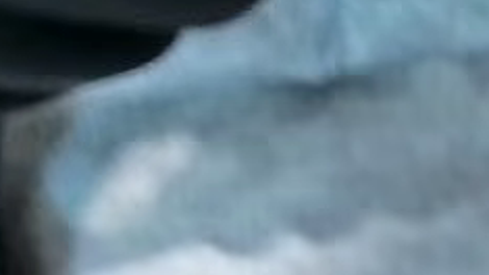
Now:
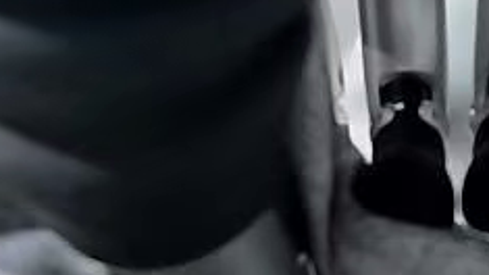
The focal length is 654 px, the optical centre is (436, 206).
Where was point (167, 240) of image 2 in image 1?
moved
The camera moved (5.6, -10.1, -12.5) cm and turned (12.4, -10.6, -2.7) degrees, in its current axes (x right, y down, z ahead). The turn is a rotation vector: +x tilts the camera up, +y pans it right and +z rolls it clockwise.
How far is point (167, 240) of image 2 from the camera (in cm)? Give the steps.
Same point in image 1: it moved, so can't triangulate
Depth by eye ≈ 8.5 cm
